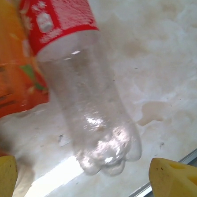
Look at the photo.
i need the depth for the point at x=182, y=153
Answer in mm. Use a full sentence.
Looking through the camera, the point at x=182, y=153 is about 228 millimetres away.

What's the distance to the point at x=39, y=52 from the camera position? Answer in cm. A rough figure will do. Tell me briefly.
The depth of the point at x=39, y=52 is 14 centimetres.

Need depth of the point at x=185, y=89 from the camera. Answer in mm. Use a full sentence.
The distance from the camera to the point at x=185, y=89 is 227 millimetres.

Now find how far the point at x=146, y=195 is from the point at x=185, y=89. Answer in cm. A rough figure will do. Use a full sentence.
The actual distance between the point at x=185, y=89 and the point at x=146, y=195 is close to 14 centimetres.

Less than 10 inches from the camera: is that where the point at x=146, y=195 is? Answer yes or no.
Yes

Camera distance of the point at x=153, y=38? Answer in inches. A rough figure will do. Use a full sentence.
The camera sees the point at x=153, y=38 at a depth of 8 inches.

